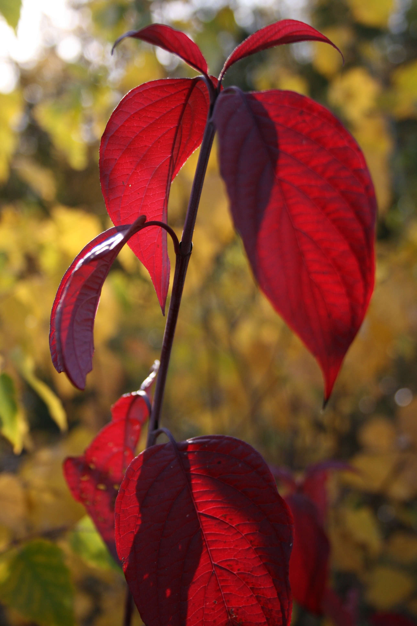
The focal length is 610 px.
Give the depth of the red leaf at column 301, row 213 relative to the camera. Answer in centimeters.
Roughly 15.7 centimeters
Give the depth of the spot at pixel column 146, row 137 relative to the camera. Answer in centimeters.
Roughly 18.2 centimeters
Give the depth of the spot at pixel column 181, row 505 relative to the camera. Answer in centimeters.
Roughly 18.0 centimeters
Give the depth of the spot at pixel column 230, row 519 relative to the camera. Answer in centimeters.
Roughly 17.9 centimeters
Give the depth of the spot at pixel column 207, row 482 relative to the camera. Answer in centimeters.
Roughly 18.2 centimeters
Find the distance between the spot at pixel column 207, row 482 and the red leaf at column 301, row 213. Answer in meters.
Roughly 0.084 meters
